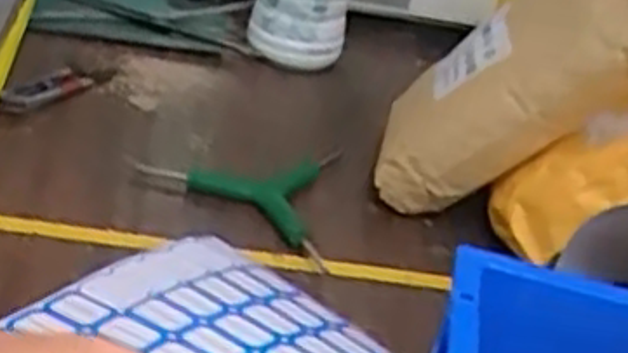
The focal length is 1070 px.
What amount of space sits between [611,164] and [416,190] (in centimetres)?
10.2

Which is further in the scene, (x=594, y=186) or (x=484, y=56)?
(x=484, y=56)

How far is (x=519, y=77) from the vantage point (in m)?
0.55

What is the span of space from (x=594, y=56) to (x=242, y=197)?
19.1 cm

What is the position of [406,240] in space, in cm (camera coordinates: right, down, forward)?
(5.2, 3.6, 60.4)

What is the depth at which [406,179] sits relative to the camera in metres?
0.58

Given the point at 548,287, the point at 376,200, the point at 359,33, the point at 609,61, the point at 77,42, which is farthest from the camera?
the point at 359,33

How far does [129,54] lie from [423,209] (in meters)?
0.23

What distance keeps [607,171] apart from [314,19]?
25.1 cm

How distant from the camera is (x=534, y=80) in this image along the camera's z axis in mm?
540

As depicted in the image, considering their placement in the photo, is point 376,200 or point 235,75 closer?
point 376,200

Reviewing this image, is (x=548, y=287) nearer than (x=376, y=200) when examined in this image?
Yes

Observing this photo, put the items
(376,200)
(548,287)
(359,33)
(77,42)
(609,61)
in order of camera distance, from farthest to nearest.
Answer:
(359,33), (77,42), (376,200), (609,61), (548,287)

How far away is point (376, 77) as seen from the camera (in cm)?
76.1

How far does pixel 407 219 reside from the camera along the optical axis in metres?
0.60

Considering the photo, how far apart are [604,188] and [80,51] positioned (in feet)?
1.15

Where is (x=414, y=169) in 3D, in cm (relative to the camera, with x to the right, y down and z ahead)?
(5.4, -0.4, 57.6)

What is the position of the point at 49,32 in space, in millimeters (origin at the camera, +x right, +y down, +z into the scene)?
(-182, -100, 727)

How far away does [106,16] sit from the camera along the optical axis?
73.9 cm

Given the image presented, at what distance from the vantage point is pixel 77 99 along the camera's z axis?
0.63 metres

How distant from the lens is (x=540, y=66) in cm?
53.7

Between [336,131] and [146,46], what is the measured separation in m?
0.14

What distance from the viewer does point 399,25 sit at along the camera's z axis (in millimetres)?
837
